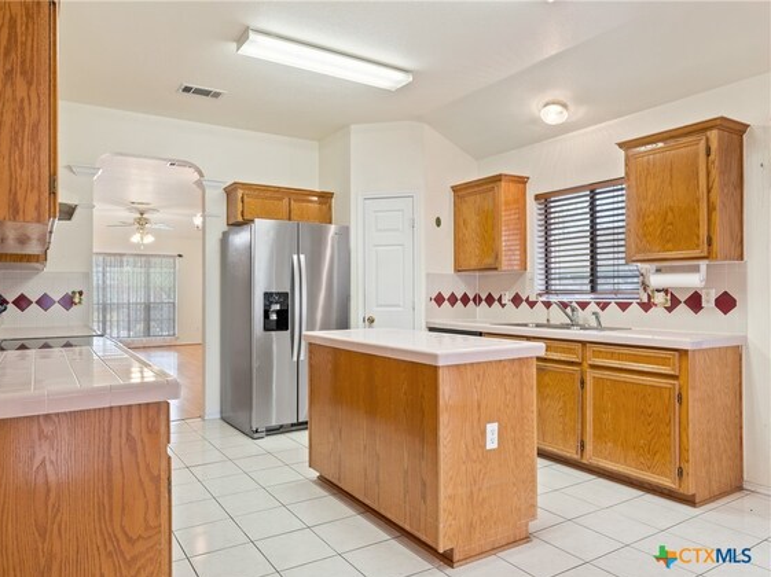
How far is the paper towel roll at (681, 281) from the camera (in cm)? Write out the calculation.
Edges: (649, 280), (705, 280)
True span ≈ 35.6 cm
Apparent span = 705 − 649 = 56 px
Focal length ≈ 520 px
Distance from the camera = focal length × true span / apparent span = 520 × 35.6 / 56 = 330.6 cm
